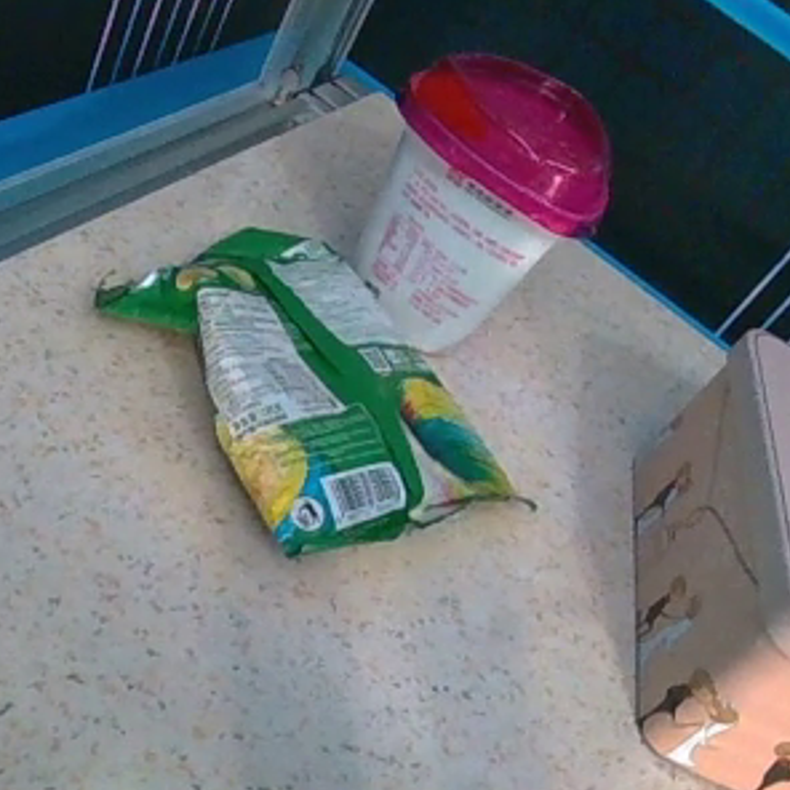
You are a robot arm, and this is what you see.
If the pink-lidded cup had been mistakenly moved to exactly where the green snack packet seen at [350, 449] is, which way would it need to go back in the image, right or left?
Right

Which way would a fan aimed from the pink-lidded cup at the green snack packet seen at [350, 449] push the air, right or left as seen by the camera?
Left

A curtain is lowered over the photo from its top edge. Which of the pink-lidded cup or the green snack packet seen at [350, 449] gets covered first?
The pink-lidded cup

